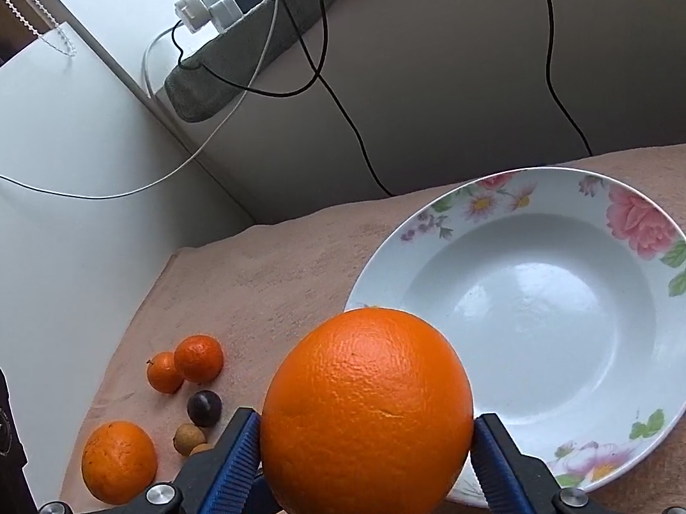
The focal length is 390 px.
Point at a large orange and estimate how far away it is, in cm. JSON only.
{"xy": [367, 419], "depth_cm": 9.5}
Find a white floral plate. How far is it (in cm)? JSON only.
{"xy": [552, 323], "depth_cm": 17.5}
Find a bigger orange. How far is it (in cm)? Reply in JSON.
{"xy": [119, 461], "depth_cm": 24.0}
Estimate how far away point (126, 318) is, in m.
0.439
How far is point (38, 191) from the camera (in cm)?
32.9
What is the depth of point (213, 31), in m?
0.406
